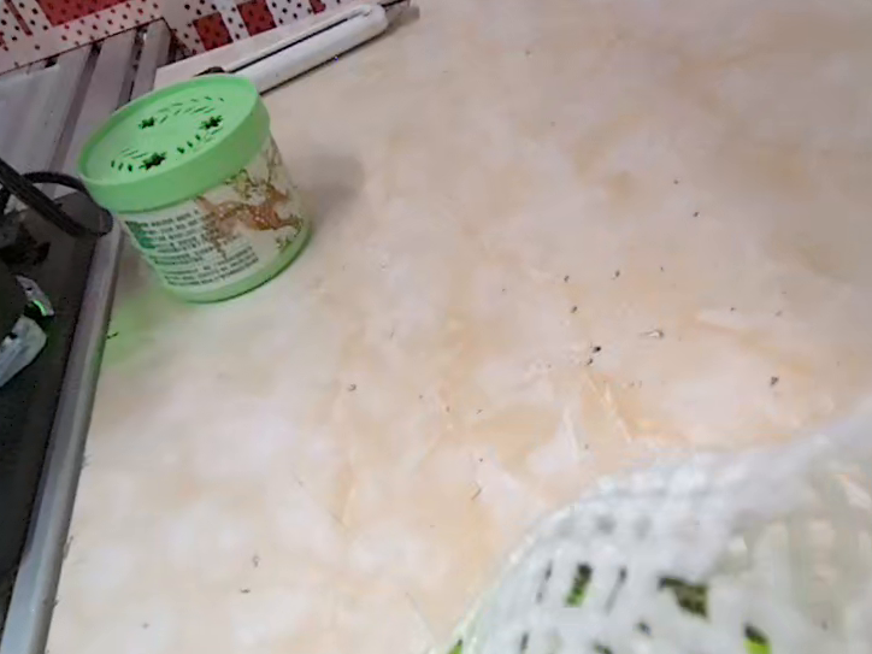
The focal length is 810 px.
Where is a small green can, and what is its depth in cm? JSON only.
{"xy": [183, 165], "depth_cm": 26.9}
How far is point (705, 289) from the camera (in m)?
0.26
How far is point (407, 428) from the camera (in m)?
0.24
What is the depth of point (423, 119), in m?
0.37
